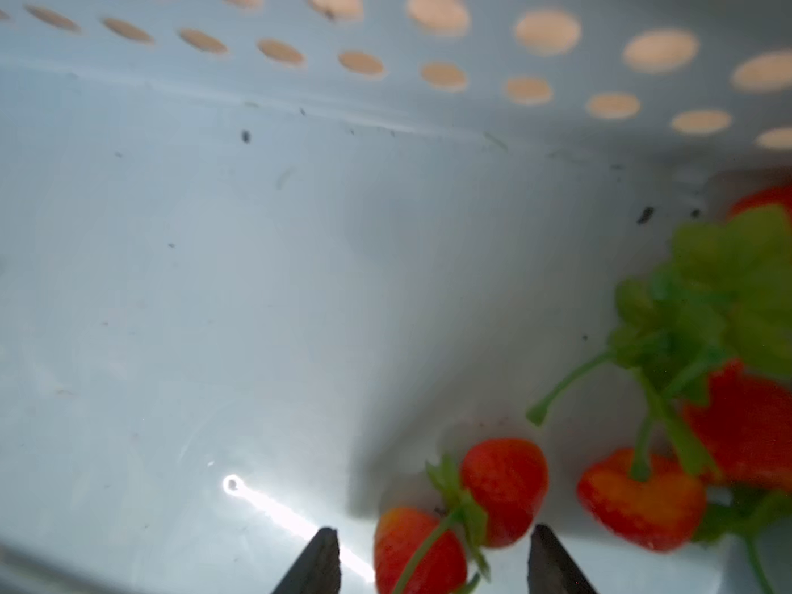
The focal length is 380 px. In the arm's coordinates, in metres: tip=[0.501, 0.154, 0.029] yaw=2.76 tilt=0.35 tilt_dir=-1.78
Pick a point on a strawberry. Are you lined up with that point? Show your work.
Strawberry: pixel (653, 511)
Going straight down, the gripper lands at: (421, 554)
Offset right in the picture ~ 0.055 m
Offset up in the picture ~ 0.014 m
Picture right, in the arm's axes = (cos(yaw), sin(yaw)) = (cos(2.76), sin(2.76)) = (-0.928, 0.372)
Picture up, in the arm's axes = (-sin(yaw), cos(yaw)) = (-0.372, -0.928)
Move = offset right * picture right + offset up * picture up = 0.055 * (-0.928, 0.372) + 0.014 * (-0.372, -0.928) = (-0.056, 0.007) m
Target = tip + move = (0.501, 0.154) + (-0.056, 0.007) = (0.445, 0.161) m
Length of the move = sqrt((-0.056)**2 + 0.007**2) = 0.056 m
Lined up (within 0.02 m)? 0.056 >= 0.02, so no
